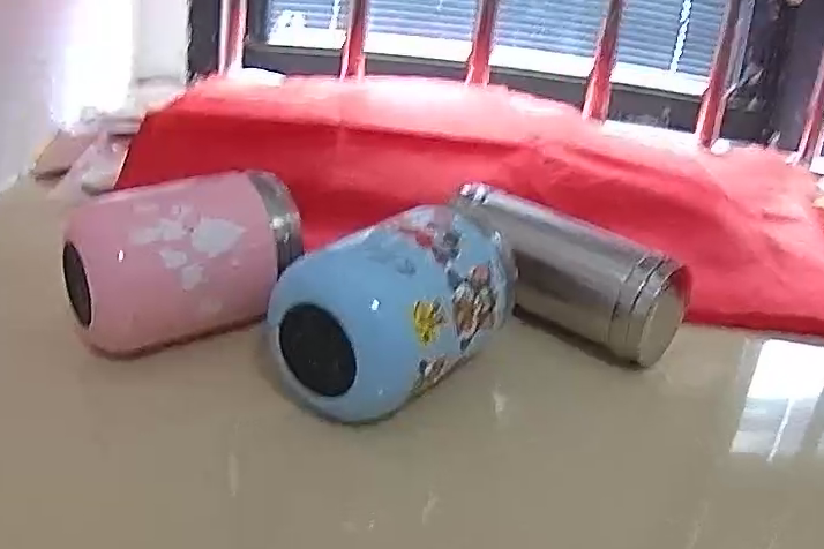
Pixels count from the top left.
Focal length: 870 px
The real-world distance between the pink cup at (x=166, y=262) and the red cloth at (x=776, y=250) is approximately 481 mm.
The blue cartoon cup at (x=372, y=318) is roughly 77 mm across.
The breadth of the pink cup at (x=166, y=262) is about 80 mm.
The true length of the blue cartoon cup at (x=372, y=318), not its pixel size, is 126 mm.
